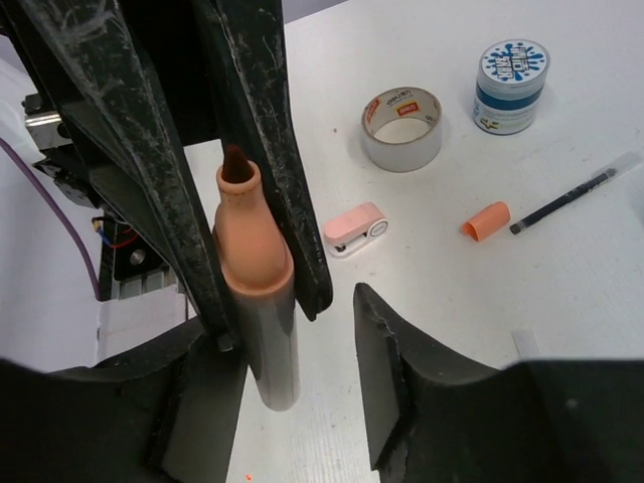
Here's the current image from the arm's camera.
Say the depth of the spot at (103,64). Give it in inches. 2.7 inches
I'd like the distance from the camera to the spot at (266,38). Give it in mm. 80 millimeters
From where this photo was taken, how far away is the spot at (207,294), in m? 0.080 meters
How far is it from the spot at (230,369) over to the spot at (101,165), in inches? 2.9 inches
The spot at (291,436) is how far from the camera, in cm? 34.6 centimeters
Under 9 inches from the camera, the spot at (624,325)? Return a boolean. false
